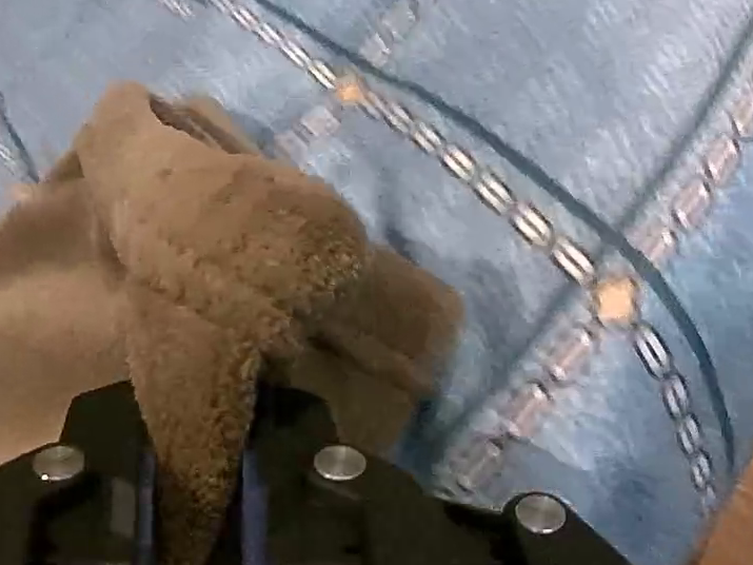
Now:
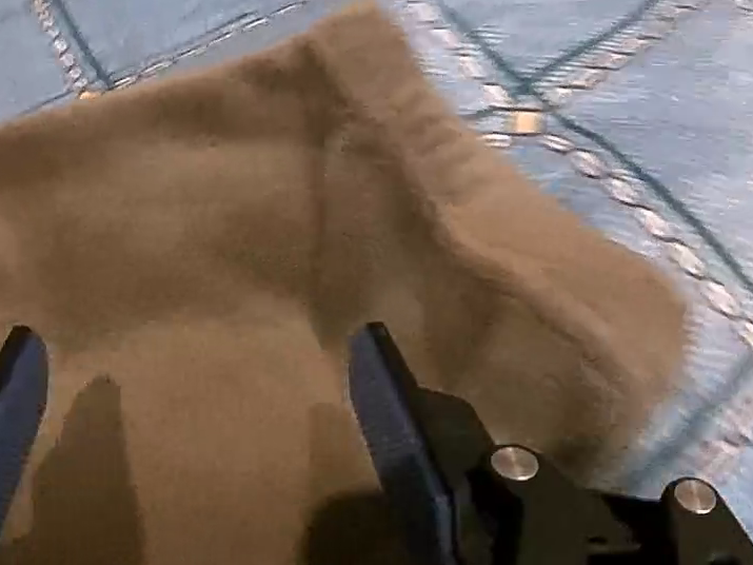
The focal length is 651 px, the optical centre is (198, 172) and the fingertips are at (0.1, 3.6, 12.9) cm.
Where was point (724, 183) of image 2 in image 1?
[542, 92]
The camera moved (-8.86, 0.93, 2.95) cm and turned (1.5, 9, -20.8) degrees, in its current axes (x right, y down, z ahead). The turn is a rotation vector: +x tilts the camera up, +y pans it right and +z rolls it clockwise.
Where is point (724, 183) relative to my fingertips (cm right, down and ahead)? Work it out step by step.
Same point in image 1: (542, 92)
Lens distortion: too large to triangulate
Depth by eye ≈ 15.1 cm
Right of the camera ≈ 16.1 cm
Down from the camera ≈ 0.3 cm
From the fingertips = (right, down, depth) - fingertips = (16.1, 0.3, 15.1) - (0.1, 3.6, 12.9) = (16.0, -3.3, 2.2) cm
Would the fingertips close on that exact spot? no
